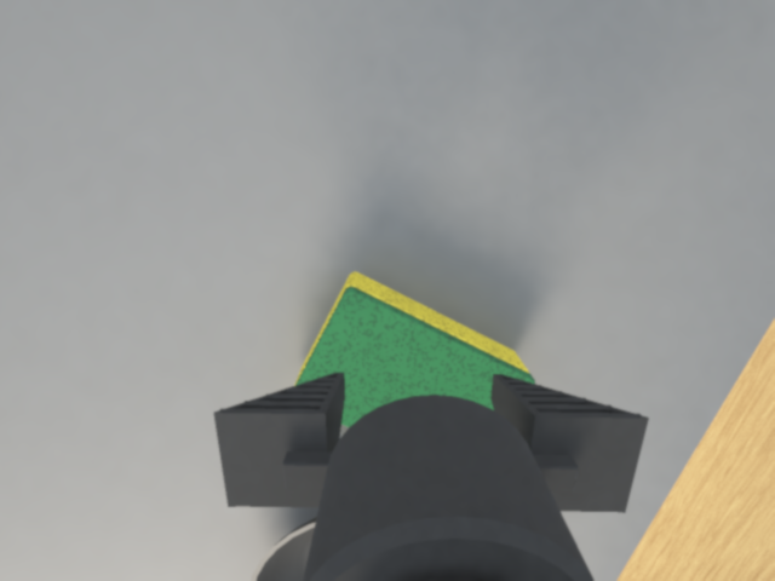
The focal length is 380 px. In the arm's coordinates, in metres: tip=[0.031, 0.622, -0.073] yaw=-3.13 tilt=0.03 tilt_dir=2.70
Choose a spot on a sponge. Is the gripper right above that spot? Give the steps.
Sponge: pixel (402, 351)
Spot straight below the gripper: (414, 359)
Error right in the image ≈ -0.005 m
Error up in the image ≈ 0.004 m
Image right, in the arm's axes = (cos(yaw), sin(yaw)) = (cos(-3.13), sin(-3.13)) = (-1.000, -0.012)
Image up, in the arm's axes = (-sin(yaw), cos(yaw)) = (0.012, -1.000)
Move = error right × image right + error up × image up = -0.005 × (-1.000, -0.012) + 0.004 × (0.012, -1.000) = (0.005, -0.004) m
Target = tip + move = (0.031, 0.622) + (0.005, -0.004) = (0.036, 0.618) m
Distance to move = √(0.005² + (-0.004)²) = 0.006 m
Lined up (within 0.02 m)? 0.006 < 0.02, so yes
